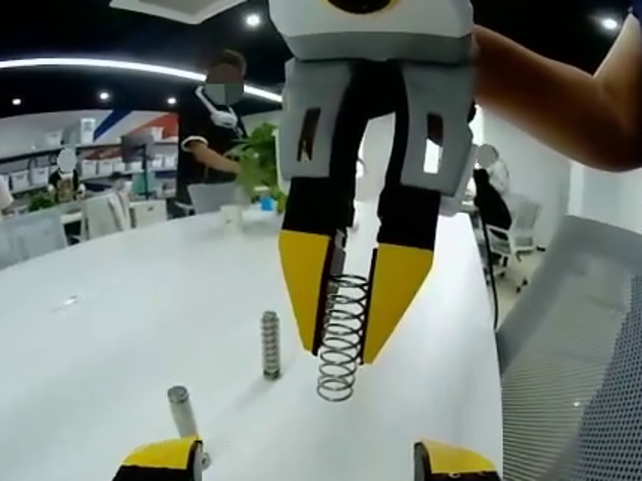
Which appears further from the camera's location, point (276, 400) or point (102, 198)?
point (102, 198)

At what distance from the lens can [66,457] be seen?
0.404 feet

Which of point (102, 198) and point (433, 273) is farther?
point (102, 198)

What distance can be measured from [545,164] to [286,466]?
5120 millimetres

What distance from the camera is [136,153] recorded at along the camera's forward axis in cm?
336.5

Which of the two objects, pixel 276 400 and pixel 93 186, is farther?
pixel 93 186

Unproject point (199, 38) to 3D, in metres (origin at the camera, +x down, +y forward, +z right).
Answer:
(-2.612, 3.183, -1.460)

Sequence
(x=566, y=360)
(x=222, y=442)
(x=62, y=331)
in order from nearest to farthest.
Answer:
(x=222, y=442) < (x=566, y=360) < (x=62, y=331)

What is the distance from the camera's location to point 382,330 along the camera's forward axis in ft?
0.351

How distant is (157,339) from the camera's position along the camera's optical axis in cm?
29.9

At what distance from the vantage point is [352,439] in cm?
17.8

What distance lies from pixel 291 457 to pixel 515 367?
252mm

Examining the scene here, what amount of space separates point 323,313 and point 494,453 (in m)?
0.168

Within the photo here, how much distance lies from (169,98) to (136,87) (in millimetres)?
592

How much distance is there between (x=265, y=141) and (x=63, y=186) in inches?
152.04

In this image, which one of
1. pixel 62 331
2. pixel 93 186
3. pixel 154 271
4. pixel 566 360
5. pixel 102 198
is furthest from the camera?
pixel 93 186

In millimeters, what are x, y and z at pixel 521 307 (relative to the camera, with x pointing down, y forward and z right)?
(68, 309, 234)

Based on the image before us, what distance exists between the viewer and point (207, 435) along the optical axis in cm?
17.5

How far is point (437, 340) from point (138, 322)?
353 mm

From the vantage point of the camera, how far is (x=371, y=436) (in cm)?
18.1

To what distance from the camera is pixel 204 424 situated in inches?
7.24

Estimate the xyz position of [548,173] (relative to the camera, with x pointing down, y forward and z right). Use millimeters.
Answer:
(-1163, 3762, 3335)

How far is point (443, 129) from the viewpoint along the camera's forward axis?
0.112m
